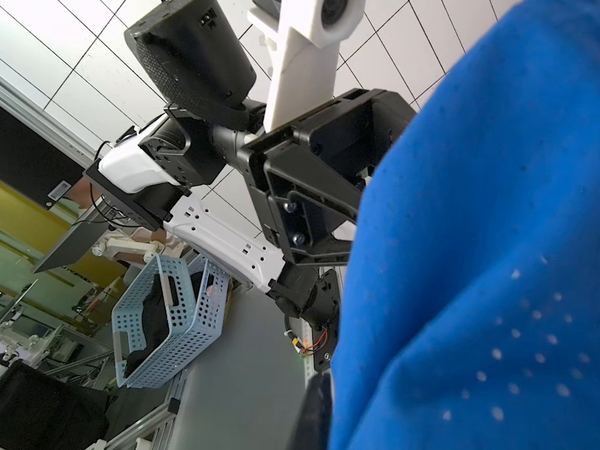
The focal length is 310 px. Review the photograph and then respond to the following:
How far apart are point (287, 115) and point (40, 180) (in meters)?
0.874

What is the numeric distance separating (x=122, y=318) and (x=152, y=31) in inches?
38.13

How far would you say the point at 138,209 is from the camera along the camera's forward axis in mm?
478

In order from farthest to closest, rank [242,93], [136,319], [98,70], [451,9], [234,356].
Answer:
[136,319] → [234,356] → [98,70] → [451,9] → [242,93]

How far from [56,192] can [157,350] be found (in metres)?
0.437

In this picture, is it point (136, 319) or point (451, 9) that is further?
point (136, 319)

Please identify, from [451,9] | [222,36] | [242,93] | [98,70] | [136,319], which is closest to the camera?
[222,36]

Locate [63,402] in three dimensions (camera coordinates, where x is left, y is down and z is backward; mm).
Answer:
(1410, 997, -2089)

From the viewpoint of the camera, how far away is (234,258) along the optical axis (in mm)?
532

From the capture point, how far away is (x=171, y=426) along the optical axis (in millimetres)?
788

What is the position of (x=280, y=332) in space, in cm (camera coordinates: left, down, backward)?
(3.8, 22.0, -70.0)

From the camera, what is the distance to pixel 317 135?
0.149m

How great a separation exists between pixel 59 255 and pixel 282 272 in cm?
75.0

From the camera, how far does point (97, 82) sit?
2.173ft

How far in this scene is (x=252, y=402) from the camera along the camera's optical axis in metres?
0.636

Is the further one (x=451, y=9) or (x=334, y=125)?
(x=451, y=9)

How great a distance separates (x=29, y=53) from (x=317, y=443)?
0.835m

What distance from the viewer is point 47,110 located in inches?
27.18

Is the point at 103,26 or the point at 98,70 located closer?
the point at 103,26

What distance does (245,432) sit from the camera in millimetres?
602

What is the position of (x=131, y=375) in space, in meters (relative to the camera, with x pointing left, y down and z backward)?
(0.423, 0.356, -0.858)

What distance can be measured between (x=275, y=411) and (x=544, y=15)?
638 millimetres

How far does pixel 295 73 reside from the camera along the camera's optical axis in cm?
16.2
